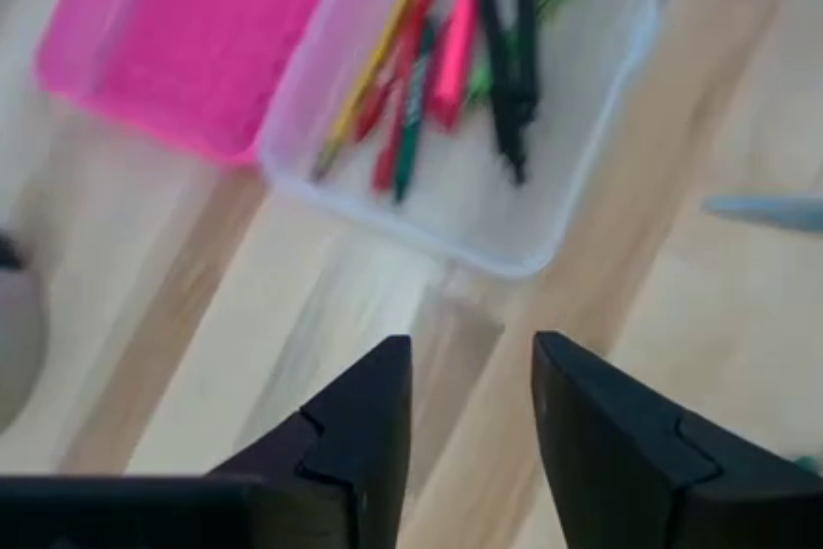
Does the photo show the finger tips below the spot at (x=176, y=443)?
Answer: No.
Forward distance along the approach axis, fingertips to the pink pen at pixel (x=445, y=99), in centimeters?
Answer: About 18.2 cm.
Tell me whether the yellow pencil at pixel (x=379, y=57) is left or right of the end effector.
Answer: Left.
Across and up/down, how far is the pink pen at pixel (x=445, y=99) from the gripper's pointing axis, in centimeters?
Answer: Right: 0.1 cm, up: 2.8 cm.
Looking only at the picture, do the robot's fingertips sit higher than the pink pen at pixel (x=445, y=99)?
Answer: No.
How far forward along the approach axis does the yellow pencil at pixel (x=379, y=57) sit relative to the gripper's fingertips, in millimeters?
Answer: About 203 mm.
